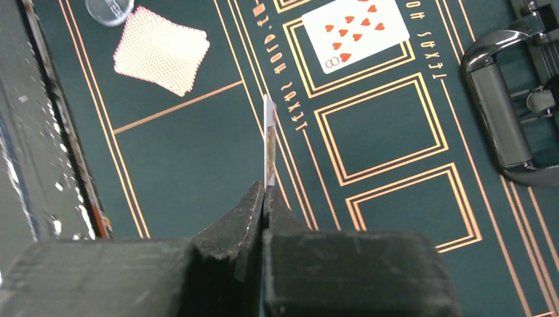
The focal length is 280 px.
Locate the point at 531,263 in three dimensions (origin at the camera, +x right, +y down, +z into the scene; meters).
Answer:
(0.239, 0.099, 0.263)

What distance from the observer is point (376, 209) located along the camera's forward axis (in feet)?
0.902

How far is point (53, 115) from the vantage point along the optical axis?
30.8 centimetres

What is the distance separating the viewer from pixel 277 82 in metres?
0.282

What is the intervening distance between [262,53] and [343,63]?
0.080 m

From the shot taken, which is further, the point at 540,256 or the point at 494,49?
the point at 540,256

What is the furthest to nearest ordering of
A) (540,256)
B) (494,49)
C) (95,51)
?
(95,51)
(540,256)
(494,49)

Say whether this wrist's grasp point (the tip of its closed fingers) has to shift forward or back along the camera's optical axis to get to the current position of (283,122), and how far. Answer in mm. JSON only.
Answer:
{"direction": "forward", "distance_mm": 132}

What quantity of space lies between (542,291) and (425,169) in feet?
0.507

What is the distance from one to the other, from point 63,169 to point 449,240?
0.407m

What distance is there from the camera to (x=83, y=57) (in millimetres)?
301

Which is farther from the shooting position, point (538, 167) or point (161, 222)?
point (161, 222)

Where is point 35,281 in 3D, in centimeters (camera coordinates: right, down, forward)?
(-2.7, 1.4, 3.1)

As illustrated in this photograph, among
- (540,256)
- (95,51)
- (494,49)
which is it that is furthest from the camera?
(95,51)

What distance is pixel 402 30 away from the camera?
0.884 ft

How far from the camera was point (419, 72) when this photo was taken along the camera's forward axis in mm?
269

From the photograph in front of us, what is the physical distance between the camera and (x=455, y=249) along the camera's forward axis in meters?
0.269

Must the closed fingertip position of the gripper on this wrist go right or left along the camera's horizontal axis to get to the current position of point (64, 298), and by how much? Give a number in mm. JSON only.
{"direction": "left", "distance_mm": 17}

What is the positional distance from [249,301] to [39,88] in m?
0.360

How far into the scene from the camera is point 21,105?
12.21 inches

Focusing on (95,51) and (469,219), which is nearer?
(469,219)

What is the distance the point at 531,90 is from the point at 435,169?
0.323 ft

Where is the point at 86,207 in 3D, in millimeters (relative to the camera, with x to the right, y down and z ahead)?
(-208, 56, 307)

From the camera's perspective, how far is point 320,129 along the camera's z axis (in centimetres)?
27.9

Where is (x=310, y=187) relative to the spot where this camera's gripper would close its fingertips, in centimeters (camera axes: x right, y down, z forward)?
(4.0, 1.2, 13.1)

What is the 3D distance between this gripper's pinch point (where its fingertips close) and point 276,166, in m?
0.134

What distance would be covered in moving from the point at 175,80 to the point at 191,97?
0.025m
